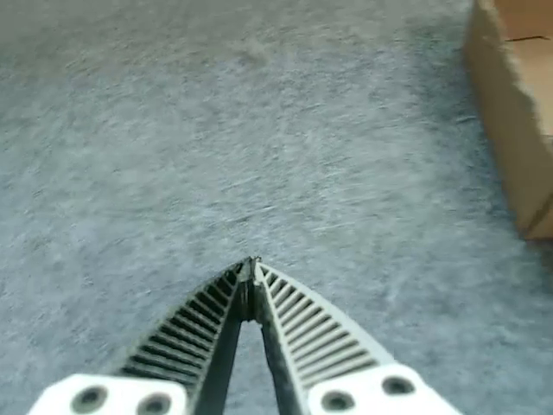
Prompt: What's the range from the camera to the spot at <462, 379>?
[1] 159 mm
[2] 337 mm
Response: 1

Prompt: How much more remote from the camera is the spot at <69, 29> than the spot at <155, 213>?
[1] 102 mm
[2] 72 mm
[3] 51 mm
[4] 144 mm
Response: 4

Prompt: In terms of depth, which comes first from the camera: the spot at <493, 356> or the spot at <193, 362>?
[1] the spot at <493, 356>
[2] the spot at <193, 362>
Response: 2

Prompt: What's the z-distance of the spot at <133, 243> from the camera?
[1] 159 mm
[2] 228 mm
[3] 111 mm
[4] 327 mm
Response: 2

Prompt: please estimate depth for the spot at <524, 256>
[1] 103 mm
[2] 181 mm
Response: 2

